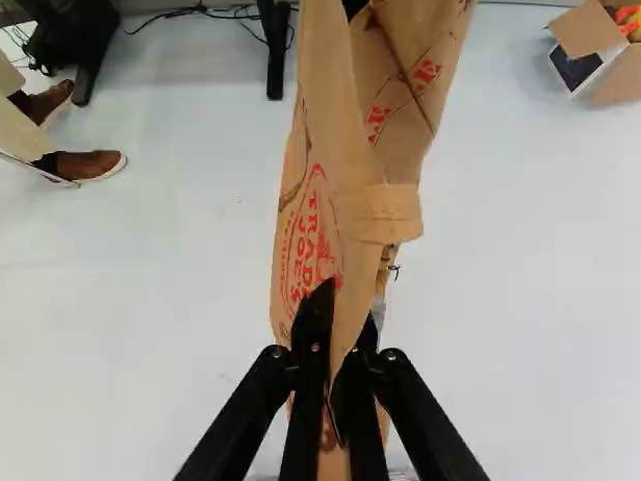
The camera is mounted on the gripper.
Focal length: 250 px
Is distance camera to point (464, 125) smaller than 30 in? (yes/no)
No
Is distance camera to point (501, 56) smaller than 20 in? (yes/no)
No
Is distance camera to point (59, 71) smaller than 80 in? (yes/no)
Yes
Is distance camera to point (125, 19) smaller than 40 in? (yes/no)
No
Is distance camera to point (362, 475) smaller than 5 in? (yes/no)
Yes
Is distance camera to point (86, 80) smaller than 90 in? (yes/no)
Yes
